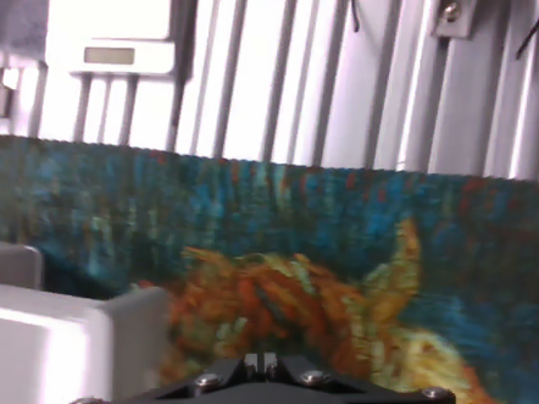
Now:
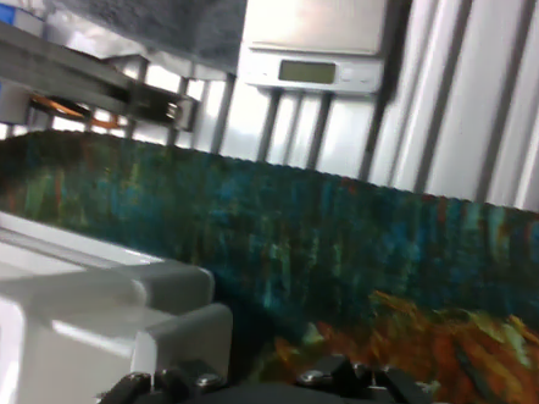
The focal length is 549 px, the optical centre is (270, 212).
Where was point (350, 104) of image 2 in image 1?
[154, 84]
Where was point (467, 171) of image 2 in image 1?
[254, 136]
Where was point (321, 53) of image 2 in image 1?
[120, 39]
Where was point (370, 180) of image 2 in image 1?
[176, 150]
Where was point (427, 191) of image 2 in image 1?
[223, 155]
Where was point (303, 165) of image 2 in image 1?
[116, 141]
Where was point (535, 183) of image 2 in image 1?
[307, 142]
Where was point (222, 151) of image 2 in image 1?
[40, 135]
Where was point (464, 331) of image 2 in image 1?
[260, 272]
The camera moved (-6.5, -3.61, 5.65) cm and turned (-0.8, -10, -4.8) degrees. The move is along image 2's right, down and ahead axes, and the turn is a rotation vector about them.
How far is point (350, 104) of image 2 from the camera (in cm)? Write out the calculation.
Same point in image 1: (154, 84)
Lens distortion: small
Corrected for the turn = (154, 84) rotated by (0.8, 10, 4.8) degrees = (262, 73)
Shift in x = 262 - 350 = -88 px
Pixels from centre = 262 - 270 = -8 px
Depth = (focal length * move right - pixels from centre * move ahead) / shift = (549 * (-6.5) - (-8) * 5.65) / (-88) = (-3568.5 - (-45.2)) / (-88) = -3523.3 / (-88) = 40.0 cm
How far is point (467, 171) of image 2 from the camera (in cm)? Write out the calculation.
Same point in image 1: (254, 136)
Lens distortion: small
Corrected for the turn = (254, 136) rotated by (0.8, 10, 4.8) degrees = (357, 130)
Shift in x = 357 - 467 = -110 px
Pixels from centre = 357 - 270 = 87 px
Depth = (focal length * move right - pixels from centre * move ahead) / shift = (549 * (-6.5) - 87 * 5.65) / (-110) = (-3568.5 - 491.55) / (-110) = -4060.05 / (-110) = 36.9 cm
